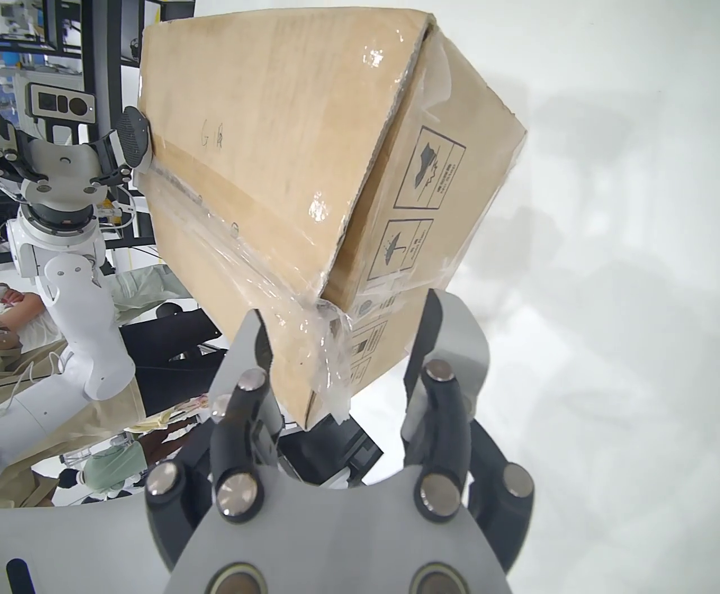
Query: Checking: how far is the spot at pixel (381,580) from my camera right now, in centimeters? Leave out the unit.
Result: 4.5
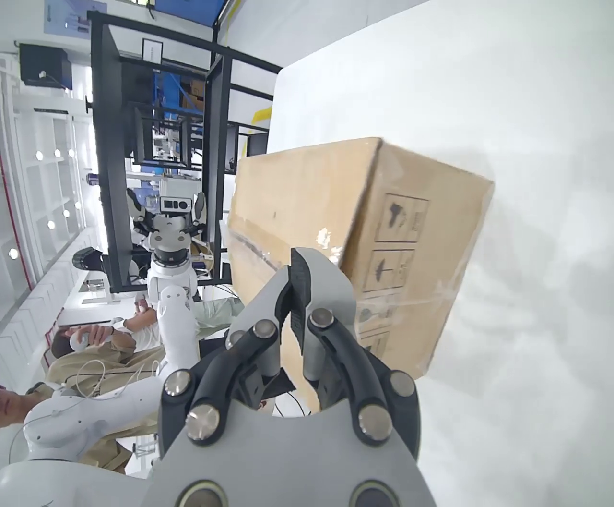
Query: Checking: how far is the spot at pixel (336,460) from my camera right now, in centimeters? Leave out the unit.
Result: 4.9
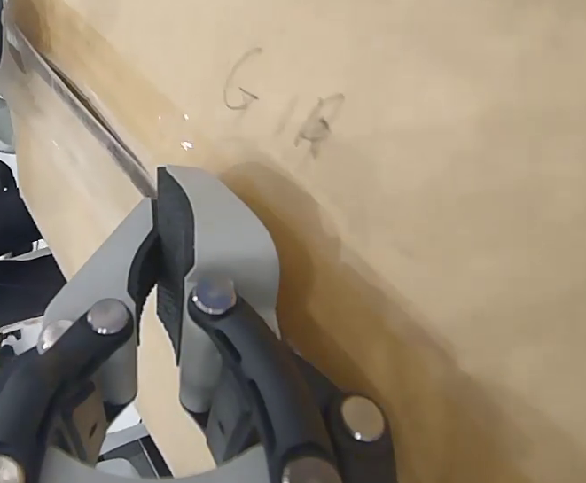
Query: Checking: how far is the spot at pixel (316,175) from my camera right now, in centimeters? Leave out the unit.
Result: 9.9
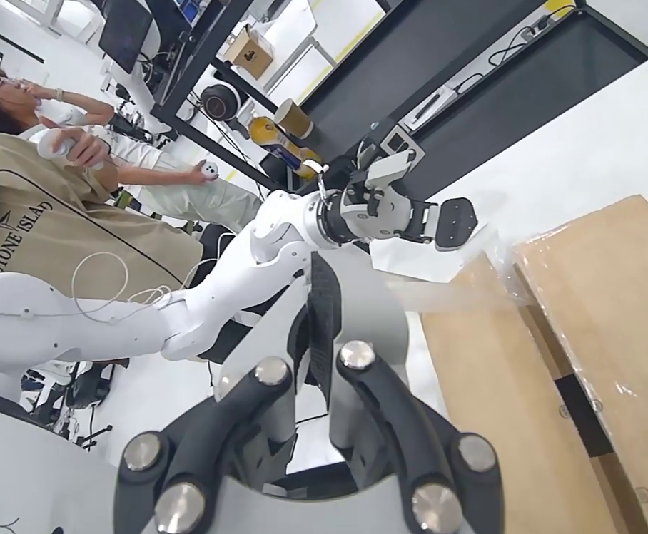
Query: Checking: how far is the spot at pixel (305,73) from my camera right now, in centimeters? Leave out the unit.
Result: 163.6
